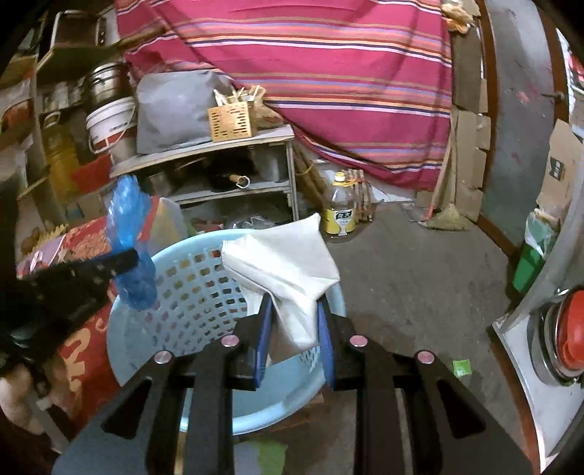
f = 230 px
**Between the oil bottle seen at (337, 223) and the light blue perforated basket, what's closest to the camera?**
light blue perforated basket

**Calculate the distance from the oil bottle seen at (337, 223) to the light blue perforated basket seen at (199, 306). I need it in cm. Digits only.**
82.8

**The oil bottle seen at (337, 223) — real length in cm? Digits only.**
31.6

